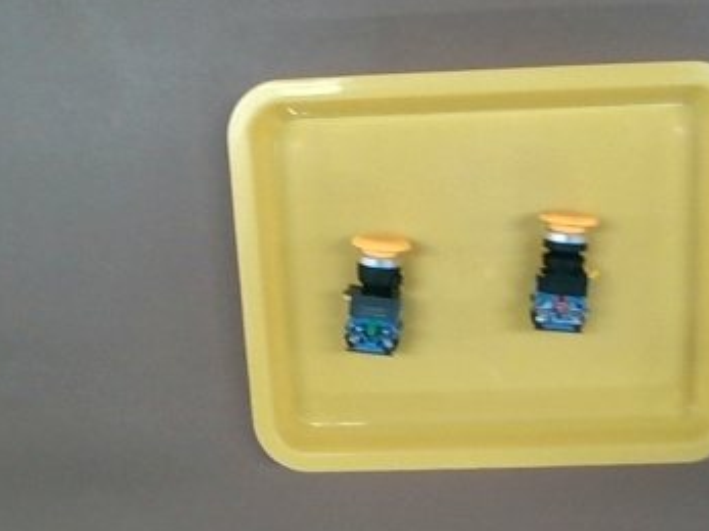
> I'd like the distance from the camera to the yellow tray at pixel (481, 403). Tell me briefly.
The yellow tray at pixel (481, 403) lies at roughly 555 mm from the camera.
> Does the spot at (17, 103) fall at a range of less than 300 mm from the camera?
No.
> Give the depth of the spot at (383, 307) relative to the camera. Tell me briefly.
Along the camera's viewing axis, the spot at (383, 307) is 525 mm out.
